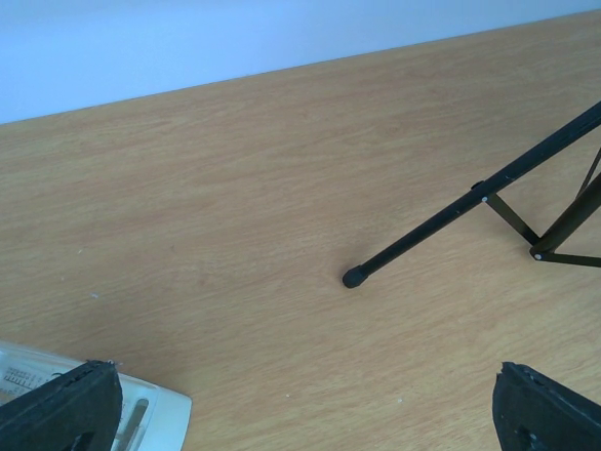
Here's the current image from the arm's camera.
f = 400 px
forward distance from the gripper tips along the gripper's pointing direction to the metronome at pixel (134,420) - 0.127 meters
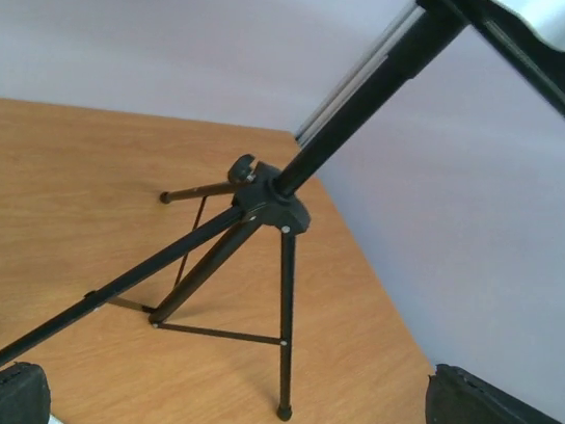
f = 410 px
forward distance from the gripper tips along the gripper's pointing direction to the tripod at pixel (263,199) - 0.219 meters
